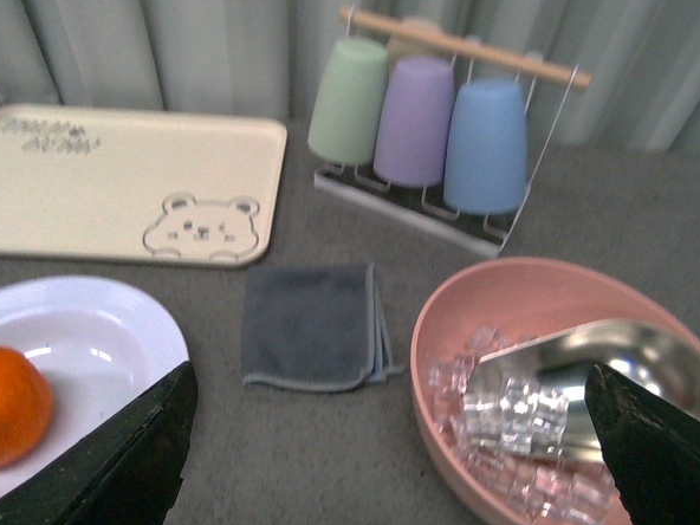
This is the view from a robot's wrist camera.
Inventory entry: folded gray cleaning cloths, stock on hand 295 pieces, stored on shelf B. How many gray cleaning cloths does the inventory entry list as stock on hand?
The entry lists 295 pieces.
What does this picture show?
It shows a robot gripper's view of a dark table set with a tray, a plate of fruit, a folded cloth, a rack of cups and a pink bowl of clear cubes with a metal scoop.
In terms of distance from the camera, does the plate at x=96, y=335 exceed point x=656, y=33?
No.
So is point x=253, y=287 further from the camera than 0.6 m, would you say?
No.
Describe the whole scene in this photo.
A dark tabletop holds a cream tray with a bear drawing, a white plate with an orange fruit on it, a folded gray cloth and a pink bowl containing clear ice-like cubes and a metal scoop. Behind them, green, purple and blue cups hang upside down on a rack in front of a gray curtain. Two black gripper fingers reach in from the lower edges of the view.
